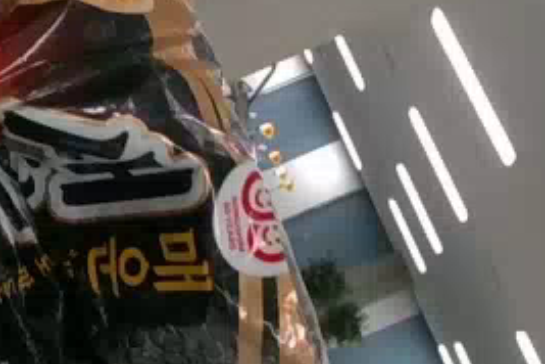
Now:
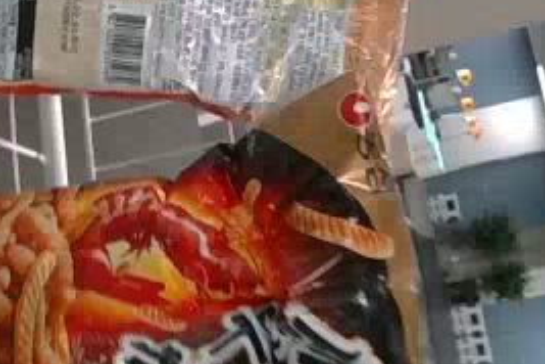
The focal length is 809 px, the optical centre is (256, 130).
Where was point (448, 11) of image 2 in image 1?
[239, 40]
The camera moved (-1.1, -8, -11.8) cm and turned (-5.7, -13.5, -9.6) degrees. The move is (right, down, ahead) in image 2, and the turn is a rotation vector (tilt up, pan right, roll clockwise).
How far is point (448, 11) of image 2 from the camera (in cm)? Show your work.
In image 1: (239, 40)
Lens distortion: small
Corrected for the turn = (239, 40) rotated by (5.7, 13.5, 9.6) degrees = (456, -31)
Shift in y = -31 - 11 = -42 px
Pixels from centre = -31 - 130 = -161 px
Depth = (focal length * move down - pixels from centre * move ahead) / shift = (809 * (-8) - (-161) * (-11.8)) / (-42) = (-6472 - 1899.8) / (-42) = -8371.8 / (-42) = 199.3 cm
